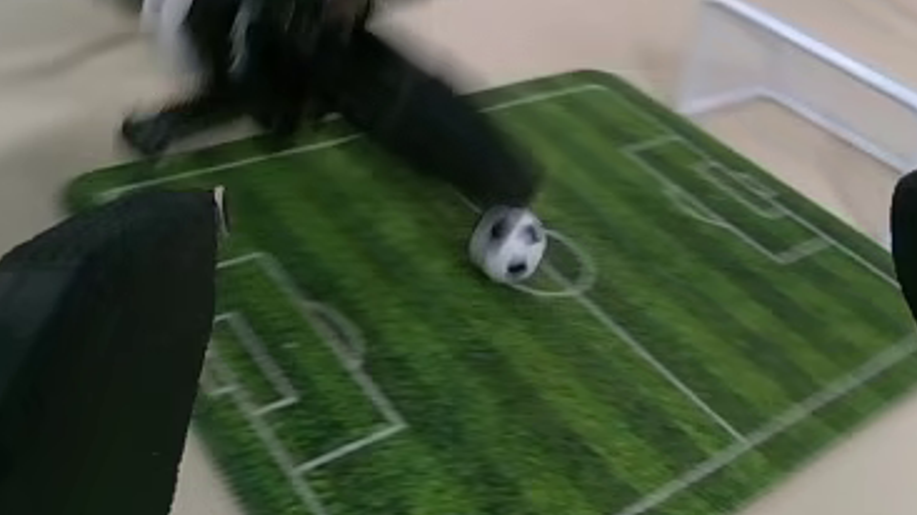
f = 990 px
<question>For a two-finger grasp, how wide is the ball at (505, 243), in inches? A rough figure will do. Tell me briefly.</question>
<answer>The span of the ball at (505, 243) from edge to edge is 1 in.</answer>
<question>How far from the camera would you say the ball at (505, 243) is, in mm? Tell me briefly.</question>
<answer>From the lens, the ball at (505, 243) is about 284 mm away.</answer>
